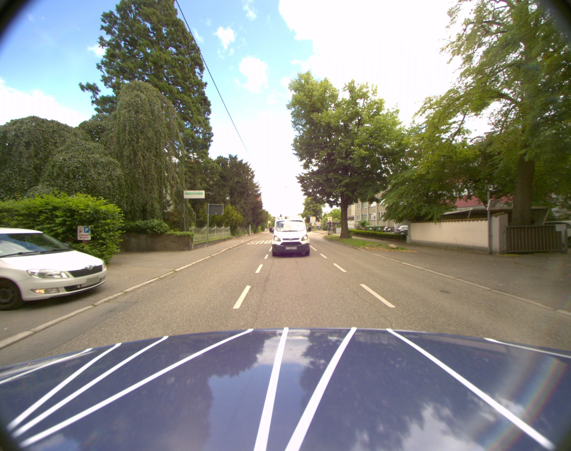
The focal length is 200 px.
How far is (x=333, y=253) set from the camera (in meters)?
12.1

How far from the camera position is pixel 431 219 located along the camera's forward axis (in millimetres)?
13034

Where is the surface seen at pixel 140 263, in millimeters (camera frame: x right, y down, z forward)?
(-6508, 1575, 8924)

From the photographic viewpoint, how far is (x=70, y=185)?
8026mm

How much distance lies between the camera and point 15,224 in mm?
6783

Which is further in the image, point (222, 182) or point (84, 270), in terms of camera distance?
point (222, 182)

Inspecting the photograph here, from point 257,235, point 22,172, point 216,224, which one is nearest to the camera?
point 22,172

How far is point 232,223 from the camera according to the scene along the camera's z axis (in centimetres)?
2245

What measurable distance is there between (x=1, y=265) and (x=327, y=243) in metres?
17.7

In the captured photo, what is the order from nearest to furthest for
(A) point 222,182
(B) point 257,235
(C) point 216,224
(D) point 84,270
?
1. (D) point 84,270
2. (C) point 216,224
3. (A) point 222,182
4. (B) point 257,235

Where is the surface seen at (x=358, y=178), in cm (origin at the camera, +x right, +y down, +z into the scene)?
(662, -455, 1846)

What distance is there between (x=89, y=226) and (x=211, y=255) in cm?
558

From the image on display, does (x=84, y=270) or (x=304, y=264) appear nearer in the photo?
(x=84, y=270)

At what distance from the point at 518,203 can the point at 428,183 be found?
18.4 ft

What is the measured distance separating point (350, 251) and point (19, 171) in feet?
52.9

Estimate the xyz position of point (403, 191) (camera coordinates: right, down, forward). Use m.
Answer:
(8.31, -2.56, 14.30)

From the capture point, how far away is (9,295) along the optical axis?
12.0 feet

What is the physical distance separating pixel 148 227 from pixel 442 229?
709 inches

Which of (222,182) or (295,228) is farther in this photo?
(222,182)

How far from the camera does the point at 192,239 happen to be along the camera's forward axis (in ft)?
41.6

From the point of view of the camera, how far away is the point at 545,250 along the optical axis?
9.11 metres

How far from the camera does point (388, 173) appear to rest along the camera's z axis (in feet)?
66.1

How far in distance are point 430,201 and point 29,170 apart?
22401mm
